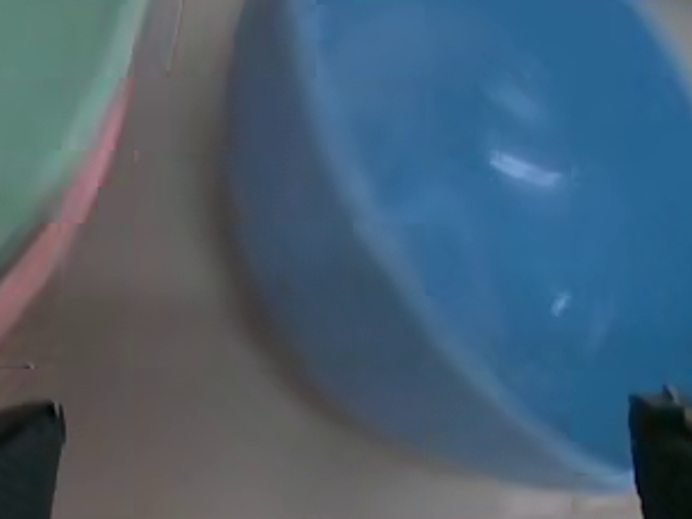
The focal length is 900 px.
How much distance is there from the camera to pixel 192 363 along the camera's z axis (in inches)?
6.89

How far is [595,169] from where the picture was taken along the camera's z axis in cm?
26.6

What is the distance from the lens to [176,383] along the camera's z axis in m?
0.170

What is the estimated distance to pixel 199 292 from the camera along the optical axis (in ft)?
0.600

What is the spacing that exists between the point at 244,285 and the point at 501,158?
0.319 ft

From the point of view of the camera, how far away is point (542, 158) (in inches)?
10.29

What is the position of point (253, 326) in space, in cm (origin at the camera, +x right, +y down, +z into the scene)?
(-2.0, 1.4, 19.0)

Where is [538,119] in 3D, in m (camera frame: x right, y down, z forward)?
(0.054, -0.039, 0.263)

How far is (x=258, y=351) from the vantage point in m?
0.188

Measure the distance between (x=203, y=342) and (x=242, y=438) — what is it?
21 millimetres

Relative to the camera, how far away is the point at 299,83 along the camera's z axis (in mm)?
141

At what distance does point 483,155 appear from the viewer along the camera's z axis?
10.02 inches

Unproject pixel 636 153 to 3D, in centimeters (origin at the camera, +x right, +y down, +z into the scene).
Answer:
(8.0, -2.9, 26.1)

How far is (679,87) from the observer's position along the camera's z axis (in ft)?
0.825
